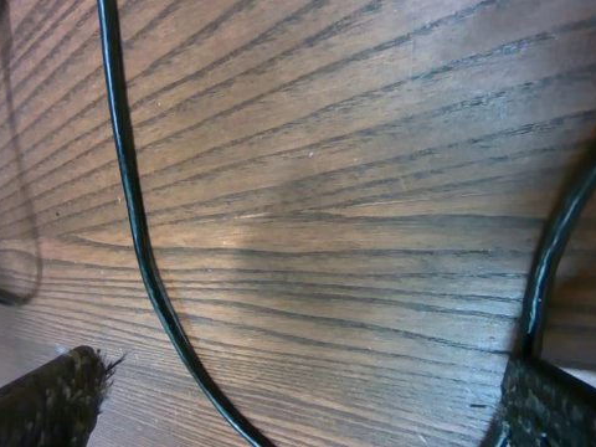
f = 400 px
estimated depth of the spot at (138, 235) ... 163 mm
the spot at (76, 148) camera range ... 167 mm
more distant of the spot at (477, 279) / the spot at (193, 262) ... the spot at (193, 262)
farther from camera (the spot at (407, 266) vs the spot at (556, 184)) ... the spot at (407, 266)
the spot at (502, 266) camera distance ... 94 mm
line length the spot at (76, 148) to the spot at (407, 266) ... 141 mm
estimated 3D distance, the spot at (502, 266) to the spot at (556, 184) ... 23 mm
